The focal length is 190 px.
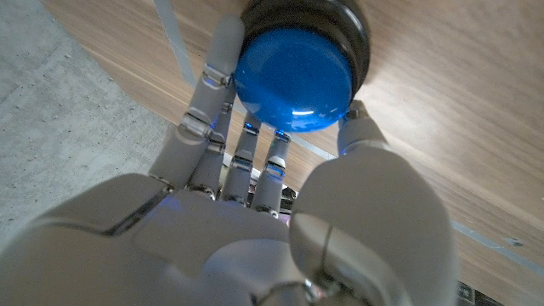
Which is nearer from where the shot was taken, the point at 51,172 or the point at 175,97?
the point at 175,97

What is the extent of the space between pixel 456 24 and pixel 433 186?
0.163m

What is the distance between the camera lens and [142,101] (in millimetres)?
436

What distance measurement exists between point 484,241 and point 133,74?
0.571 metres

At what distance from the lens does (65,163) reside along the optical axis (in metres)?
0.394

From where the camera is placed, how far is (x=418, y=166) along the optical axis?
0.180 m

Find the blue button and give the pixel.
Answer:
[292,78]

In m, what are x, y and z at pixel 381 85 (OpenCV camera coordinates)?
(0.077, -0.046, 0.129)

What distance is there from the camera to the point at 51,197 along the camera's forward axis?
15.69 inches

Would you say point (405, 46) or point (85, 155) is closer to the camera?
point (405, 46)

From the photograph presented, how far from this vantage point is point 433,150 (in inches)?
6.13

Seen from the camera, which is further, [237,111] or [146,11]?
[237,111]

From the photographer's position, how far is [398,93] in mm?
128

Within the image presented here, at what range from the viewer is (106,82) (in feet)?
1.309

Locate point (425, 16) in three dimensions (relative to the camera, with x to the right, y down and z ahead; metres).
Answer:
(0.075, -0.062, 0.090)

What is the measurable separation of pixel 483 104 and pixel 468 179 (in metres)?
0.088

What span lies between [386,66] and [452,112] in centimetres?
5.3

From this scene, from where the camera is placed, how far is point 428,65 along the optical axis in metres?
0.106
